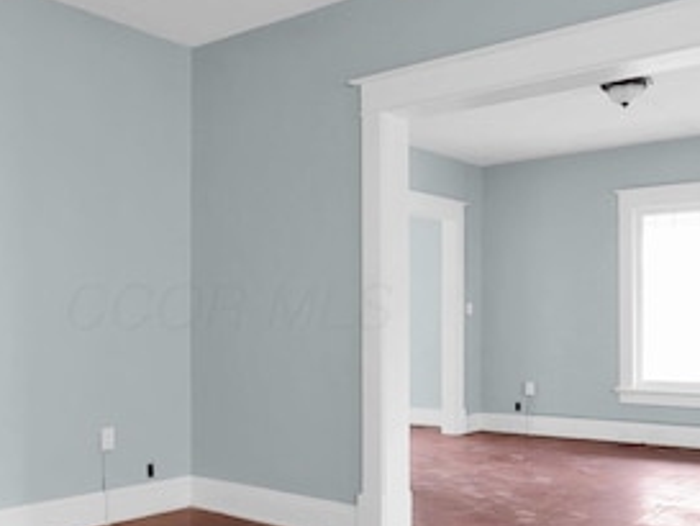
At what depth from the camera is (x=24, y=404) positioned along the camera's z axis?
409cm

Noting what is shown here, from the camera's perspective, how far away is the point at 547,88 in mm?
4035

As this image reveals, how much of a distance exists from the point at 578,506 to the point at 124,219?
3190mm

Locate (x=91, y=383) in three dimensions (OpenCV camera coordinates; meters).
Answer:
(-1.42, 0.66, 4.45)

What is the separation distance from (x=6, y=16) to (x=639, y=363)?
6.38 metres

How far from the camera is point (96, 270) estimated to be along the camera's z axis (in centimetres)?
452

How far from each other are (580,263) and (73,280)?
18.4ft

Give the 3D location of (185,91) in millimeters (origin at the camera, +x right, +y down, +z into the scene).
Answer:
(-1020, -1050, 5151)

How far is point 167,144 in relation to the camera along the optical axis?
5011 millimetres

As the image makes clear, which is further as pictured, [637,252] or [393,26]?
[637,252]

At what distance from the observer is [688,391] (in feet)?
26.0

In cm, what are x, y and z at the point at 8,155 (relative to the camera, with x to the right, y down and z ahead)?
(-173, -55, 410)

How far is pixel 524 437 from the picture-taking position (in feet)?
27.8

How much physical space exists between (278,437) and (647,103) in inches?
160

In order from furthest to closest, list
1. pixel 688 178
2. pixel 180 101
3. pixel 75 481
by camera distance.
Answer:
1. pixel 688 178
2. pixel 180 101
3. pixel 75 481

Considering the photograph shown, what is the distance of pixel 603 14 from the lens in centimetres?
377

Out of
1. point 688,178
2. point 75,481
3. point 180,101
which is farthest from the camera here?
point 688,178

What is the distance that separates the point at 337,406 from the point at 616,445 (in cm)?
437

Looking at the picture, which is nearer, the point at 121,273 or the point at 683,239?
the point at 121,273

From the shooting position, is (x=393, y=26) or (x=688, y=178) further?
(x=688, y=178)

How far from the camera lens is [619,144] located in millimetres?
8406

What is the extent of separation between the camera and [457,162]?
8877 millimetres

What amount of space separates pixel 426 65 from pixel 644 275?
4.91 m
